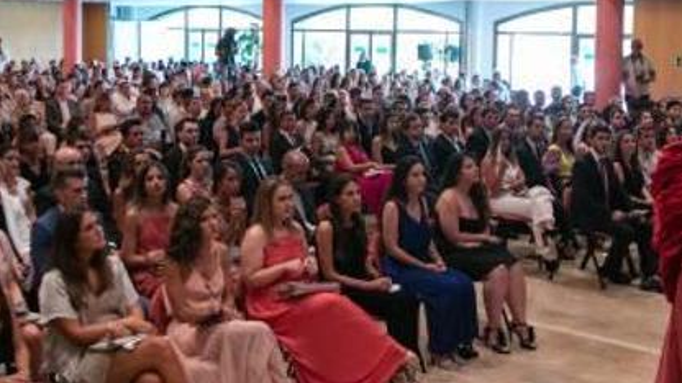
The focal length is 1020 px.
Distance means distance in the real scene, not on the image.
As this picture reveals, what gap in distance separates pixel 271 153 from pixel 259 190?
3.93 m

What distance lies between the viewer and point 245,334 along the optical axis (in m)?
4.56

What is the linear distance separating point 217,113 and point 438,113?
2.69m

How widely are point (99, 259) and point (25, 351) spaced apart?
49 cm

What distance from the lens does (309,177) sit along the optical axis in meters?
7.85

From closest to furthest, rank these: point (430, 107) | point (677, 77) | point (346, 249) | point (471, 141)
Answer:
1. point (346, 249)
2. point (471, 141)
3. point (430, 107)
4. point (677, 77)

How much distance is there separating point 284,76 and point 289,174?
388 inches

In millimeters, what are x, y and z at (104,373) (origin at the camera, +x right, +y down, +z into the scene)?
(-911, 700, 4063)

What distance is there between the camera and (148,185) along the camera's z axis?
5.64 meters

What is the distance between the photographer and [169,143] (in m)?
9.72

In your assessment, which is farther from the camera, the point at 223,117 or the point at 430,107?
the point at 430,107

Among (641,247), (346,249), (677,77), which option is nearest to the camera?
(346,249)

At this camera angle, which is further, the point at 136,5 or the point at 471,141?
the point at 136,5

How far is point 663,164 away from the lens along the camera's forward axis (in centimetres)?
118

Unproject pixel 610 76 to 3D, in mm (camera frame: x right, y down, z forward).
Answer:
(3616, -1546, 13460)

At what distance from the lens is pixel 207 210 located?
4.57 m

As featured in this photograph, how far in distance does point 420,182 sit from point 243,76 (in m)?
11.0

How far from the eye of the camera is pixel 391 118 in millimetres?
9822

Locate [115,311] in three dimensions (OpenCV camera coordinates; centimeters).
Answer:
(-94, 50, 437)

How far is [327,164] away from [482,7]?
16.4 m

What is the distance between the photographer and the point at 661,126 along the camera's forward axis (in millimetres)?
9982

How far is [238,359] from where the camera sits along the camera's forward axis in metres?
4.55

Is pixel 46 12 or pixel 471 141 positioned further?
pixel 46 12
